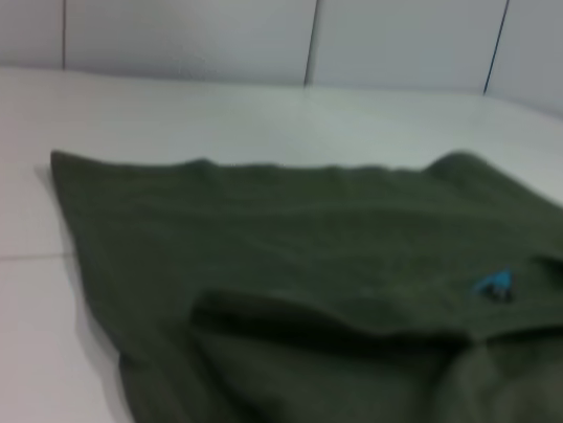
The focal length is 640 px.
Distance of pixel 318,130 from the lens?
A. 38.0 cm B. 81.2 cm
B
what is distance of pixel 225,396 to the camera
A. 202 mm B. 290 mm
B
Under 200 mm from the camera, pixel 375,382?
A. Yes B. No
B
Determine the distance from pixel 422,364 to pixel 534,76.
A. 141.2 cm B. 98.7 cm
B
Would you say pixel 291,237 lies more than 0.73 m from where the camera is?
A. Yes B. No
B
